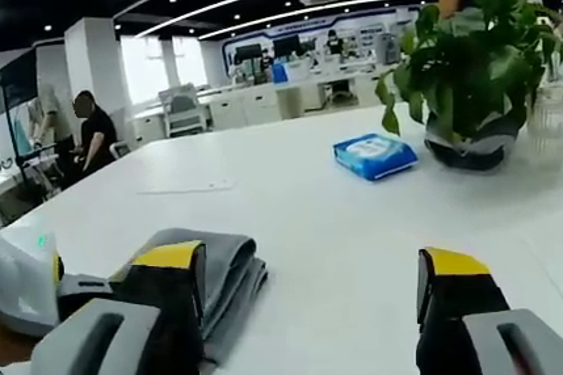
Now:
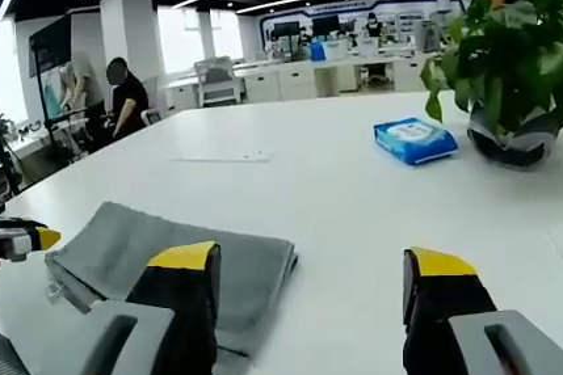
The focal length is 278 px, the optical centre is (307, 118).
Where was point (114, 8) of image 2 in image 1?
[78, 40]
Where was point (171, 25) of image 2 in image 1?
[134, 55]
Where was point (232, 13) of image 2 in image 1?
[195, 39]
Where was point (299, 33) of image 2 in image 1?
[261, 55]
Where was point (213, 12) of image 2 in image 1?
[175, 39]
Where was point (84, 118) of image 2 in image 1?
[54, 154]
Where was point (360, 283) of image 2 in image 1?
[326, 300]
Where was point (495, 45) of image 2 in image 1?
[446, 54]
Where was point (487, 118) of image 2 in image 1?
[442, 128]
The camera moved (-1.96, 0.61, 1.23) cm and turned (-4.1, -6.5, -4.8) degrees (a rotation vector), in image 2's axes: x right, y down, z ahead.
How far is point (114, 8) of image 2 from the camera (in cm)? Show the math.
Same point in image 1: (78, 40)
Lens distortion: too large to triangulate
Depth ≈ 333.1 cm
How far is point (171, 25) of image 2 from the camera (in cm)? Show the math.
Same point in image 1: (134, 55)
Lens distortion: too large to triangulate
Depth ≈ 475.9 cm
